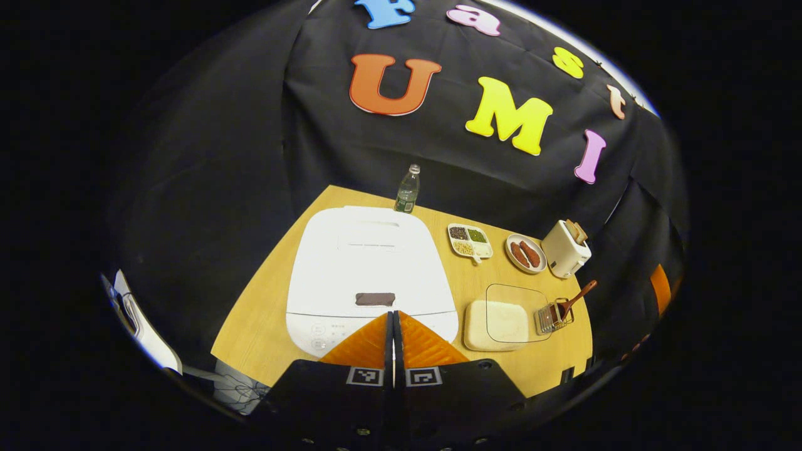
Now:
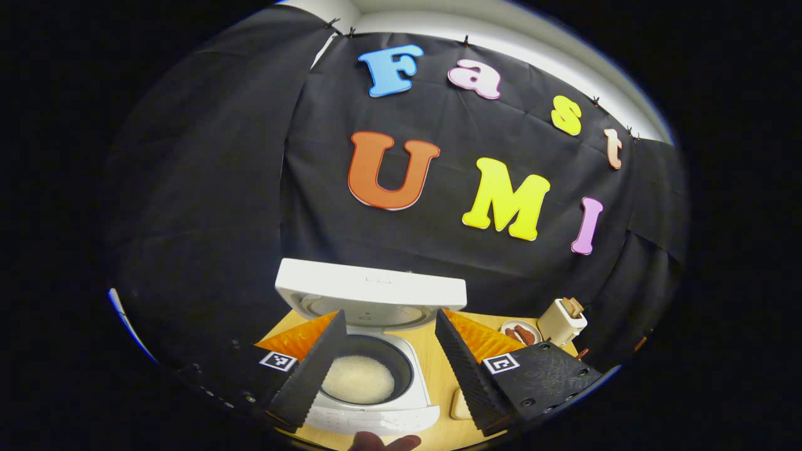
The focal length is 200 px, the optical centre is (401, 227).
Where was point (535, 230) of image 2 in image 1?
[538, 146]
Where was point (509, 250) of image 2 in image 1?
[513, 161]
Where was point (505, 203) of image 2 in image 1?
[508, 117]
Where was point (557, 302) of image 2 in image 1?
[561, 223]
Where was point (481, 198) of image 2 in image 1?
[484, 109]
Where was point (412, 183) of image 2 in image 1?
[414, 92]
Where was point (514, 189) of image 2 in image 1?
[516, 106]
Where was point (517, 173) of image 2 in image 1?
[519, 94]
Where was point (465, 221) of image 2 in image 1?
[468, 127]
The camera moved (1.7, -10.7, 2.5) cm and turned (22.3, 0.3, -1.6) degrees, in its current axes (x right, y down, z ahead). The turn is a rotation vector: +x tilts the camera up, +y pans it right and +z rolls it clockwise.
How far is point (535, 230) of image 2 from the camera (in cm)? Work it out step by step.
In image 1: (538, 146)
Lens distortion: too large to triangulate
Depth by eye ≈ 67.0 cm
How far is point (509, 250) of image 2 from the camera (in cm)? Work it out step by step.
In image 1: (513, 161)
Lens distortion: too large to triangulate
Depth by eye ≈ 69.7 cm
